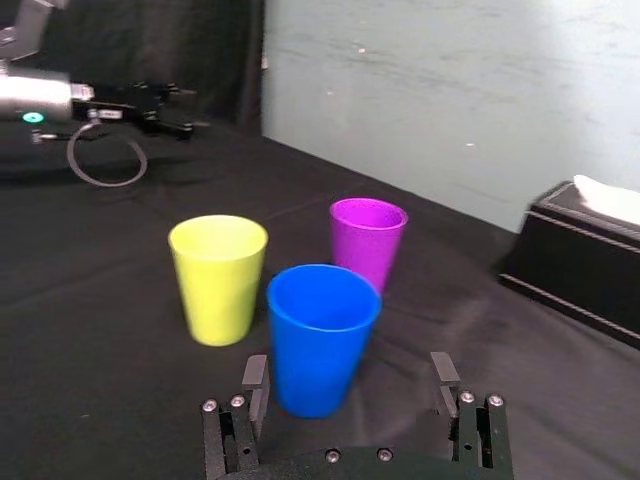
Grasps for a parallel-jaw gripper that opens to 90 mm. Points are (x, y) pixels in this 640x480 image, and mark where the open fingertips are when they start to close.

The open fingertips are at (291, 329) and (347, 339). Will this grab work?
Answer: No

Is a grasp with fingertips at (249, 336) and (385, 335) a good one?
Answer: Yes

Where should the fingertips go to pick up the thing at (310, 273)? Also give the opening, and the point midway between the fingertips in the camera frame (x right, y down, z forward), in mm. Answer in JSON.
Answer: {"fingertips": [[250, 323], [388, 345]], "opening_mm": 83, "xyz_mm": [-3, 53, 236]}

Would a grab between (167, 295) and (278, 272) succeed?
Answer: Yes

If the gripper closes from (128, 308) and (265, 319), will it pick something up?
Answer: No

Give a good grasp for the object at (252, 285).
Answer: [[156, 274], [279, 270]]

